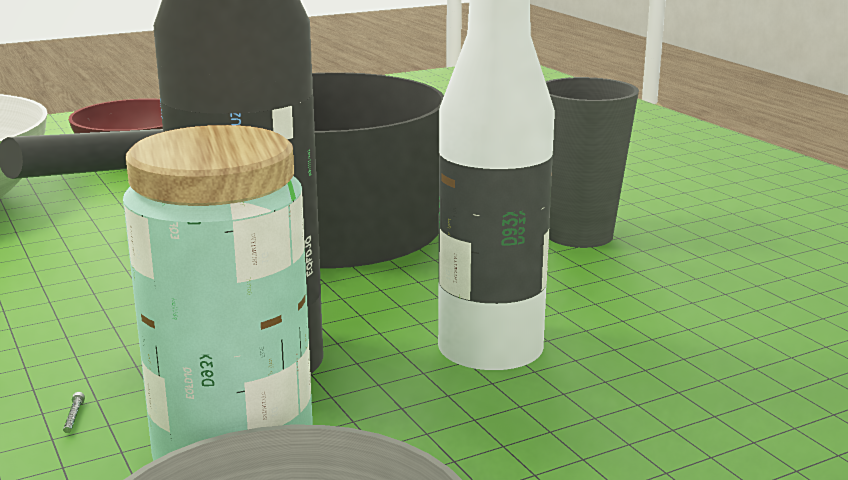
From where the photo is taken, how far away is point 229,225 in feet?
1.368

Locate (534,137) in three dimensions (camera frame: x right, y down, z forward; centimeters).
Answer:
(5.6, -5.2, 53.0)

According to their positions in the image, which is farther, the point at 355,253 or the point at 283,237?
the point at 355,253

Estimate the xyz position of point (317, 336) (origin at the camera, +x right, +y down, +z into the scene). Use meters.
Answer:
(-0.058, 0.052, 0.570)

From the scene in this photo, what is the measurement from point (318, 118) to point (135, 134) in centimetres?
24.2

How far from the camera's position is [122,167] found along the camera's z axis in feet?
1.970

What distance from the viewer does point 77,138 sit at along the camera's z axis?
0.573 metres

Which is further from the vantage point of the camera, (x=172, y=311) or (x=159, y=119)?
(x=159, y=119)

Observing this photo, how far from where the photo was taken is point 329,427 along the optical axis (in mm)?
450

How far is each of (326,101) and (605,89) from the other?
221 mm

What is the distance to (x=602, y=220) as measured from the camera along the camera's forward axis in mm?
730

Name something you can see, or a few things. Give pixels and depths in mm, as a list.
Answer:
- bolt (73, 412): 523 mm

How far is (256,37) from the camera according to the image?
48.6 cm

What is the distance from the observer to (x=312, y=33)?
4.989 metres

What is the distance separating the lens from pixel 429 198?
28.74 inches

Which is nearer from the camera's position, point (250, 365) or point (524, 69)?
point (250, 365)

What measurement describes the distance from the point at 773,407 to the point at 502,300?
0.148 metres

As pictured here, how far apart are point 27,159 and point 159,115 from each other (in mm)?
438
